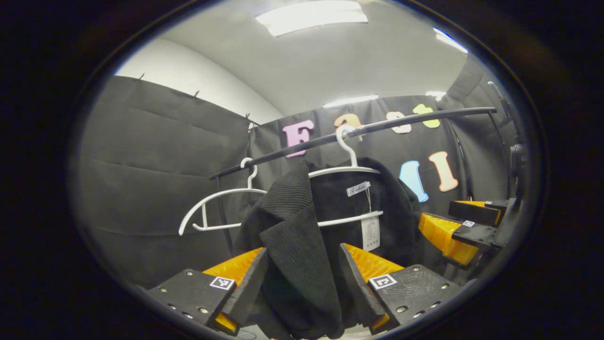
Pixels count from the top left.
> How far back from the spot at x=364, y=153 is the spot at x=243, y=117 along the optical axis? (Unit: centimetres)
35.3 centimeters
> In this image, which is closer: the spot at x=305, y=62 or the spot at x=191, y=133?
The spot at x=191, y=133
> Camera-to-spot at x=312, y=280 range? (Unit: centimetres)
12.6 centimeters
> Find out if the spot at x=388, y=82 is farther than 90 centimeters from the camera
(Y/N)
Y
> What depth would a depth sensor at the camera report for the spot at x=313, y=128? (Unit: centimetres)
118.4 centimeters
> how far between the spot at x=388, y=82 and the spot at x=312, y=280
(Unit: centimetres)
297.9 centimeters
